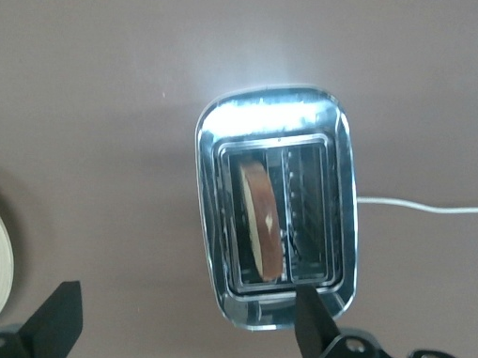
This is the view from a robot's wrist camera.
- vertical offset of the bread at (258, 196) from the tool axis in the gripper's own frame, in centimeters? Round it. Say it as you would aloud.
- One centimetre up.
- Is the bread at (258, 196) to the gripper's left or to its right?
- Right.
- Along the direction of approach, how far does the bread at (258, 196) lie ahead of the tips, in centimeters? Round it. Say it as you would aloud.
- Fifteen centimetres.
